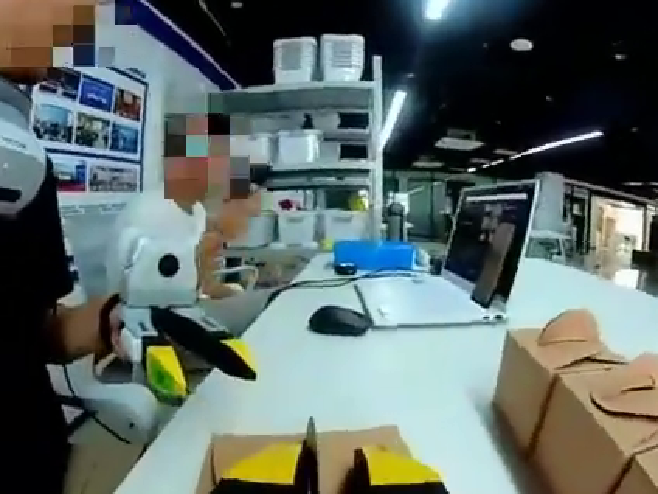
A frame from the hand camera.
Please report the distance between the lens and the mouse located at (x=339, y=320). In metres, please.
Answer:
0.497
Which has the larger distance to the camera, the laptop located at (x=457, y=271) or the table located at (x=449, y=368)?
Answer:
laptop
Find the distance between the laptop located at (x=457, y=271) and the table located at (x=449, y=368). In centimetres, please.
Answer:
43.0
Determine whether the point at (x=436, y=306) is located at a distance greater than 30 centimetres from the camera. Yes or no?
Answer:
Yes.
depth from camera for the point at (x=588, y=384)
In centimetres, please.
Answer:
15.4
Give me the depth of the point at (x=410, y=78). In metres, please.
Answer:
3.632
